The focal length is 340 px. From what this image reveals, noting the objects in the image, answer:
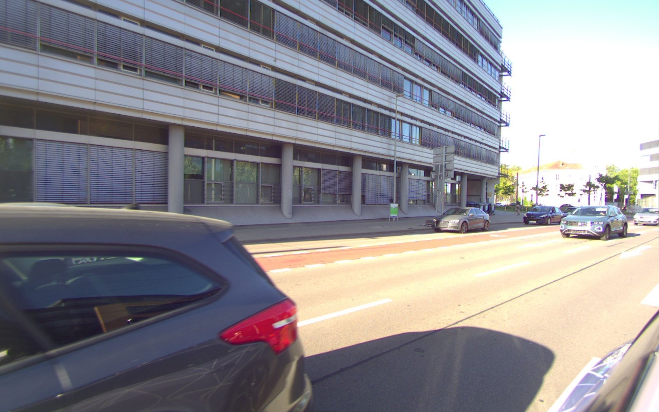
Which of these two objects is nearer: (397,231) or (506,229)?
(397,231)

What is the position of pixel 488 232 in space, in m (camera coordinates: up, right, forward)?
(-1.55, 8.51, 17.75)

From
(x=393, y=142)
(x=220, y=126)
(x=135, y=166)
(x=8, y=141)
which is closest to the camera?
(x=8, y=141)

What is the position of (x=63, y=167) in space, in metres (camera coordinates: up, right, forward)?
(1.20, -9.29, 12.11)

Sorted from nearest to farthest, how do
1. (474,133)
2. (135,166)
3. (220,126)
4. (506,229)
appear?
(135,166), (220,126), (506,229), (474,133)

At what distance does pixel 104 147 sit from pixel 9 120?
2737mm

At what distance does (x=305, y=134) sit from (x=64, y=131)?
34.2 ft

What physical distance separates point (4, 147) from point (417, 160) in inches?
948

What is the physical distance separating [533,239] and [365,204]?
36.9 ft

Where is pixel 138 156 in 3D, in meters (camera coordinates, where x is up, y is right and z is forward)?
(1.77, -7.54, 13.78)

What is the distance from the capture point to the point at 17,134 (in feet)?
36.8

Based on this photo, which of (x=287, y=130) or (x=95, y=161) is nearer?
(x=95, y=161)

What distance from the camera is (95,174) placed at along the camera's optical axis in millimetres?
12760

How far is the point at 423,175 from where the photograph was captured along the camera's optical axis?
98.0 feet

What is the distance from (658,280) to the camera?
6.74m

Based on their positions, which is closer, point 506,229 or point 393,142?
point 506,229

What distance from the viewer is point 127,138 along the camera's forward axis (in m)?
13.6

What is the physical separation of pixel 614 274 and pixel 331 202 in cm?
1586

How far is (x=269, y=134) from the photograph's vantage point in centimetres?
1690

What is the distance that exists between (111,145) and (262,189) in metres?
7.38

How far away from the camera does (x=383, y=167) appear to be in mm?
25918

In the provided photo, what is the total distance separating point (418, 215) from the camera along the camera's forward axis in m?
28.0

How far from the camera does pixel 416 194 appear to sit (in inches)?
1152
